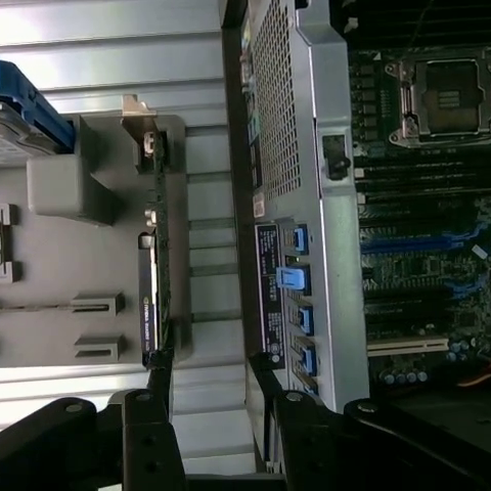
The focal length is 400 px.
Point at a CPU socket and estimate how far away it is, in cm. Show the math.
Position in the image: (449, 91)
Edges: (445, 53), (451, 144)
Apparent size = √((451 - 445)² + (144 - 53)²) = 91 px
Physical size ≈ 7.3 cm
Depth = focal length · physical size / apparent size = 400 · 7.3 / 91 = 32.1 cm
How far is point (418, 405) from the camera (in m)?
0.30
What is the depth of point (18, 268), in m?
0.33
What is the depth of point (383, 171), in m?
0.32
